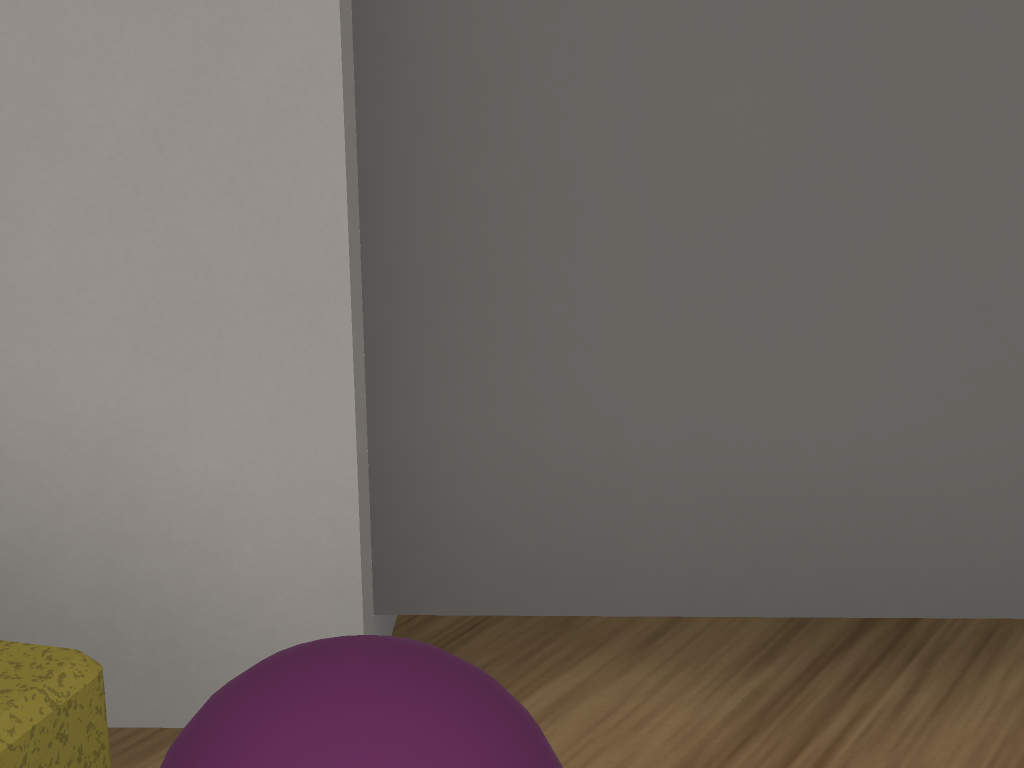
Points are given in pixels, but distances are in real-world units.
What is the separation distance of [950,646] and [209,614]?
0.11 metres

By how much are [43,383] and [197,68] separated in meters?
0.05

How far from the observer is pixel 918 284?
0.19 meters

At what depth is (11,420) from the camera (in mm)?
186

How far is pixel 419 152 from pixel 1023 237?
0.269 ft

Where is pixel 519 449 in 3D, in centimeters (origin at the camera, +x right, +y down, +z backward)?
(0.1, 0.9, -20.2)

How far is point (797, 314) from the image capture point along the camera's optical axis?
7.71 inches

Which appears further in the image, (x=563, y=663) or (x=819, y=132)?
(x=563, y=663)

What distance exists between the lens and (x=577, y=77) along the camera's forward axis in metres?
0.19

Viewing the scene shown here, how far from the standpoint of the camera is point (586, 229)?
194 millimetres

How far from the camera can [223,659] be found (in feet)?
0.64

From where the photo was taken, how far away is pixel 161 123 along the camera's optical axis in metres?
0.18

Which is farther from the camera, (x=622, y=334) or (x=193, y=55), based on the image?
(x=622, y=334)

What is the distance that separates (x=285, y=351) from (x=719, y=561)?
69 millimetres

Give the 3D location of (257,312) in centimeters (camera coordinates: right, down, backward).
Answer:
(-3.2, -0.9, -18.2)

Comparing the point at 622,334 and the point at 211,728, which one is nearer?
the point at 211,728

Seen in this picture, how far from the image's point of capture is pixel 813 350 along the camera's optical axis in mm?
197

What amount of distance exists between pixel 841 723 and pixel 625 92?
90 mm

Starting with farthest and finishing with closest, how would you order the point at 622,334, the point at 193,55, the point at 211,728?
the point at 622,334
the point at 193,55
the point at 211,728

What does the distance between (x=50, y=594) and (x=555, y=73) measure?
0.319 ft

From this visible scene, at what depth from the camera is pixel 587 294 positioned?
19.6 cm

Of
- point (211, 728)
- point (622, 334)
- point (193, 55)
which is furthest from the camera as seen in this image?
point (622, 334)

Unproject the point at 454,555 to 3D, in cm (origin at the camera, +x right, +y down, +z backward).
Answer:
(-0.8, 2.5, -20.6)
